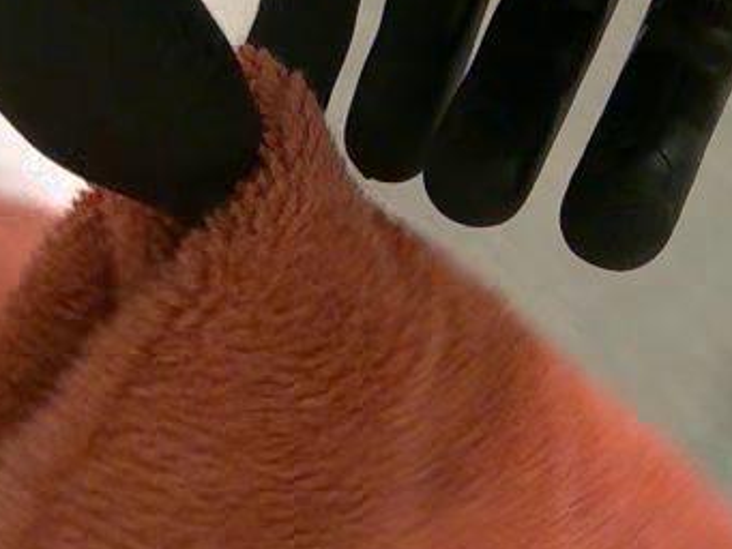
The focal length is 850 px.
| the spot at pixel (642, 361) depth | 632 mm |
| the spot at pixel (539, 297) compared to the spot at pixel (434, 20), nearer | the spot at pixel (434, 20) |
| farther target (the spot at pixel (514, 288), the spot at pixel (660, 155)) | the spot at pixel (514, 288) |
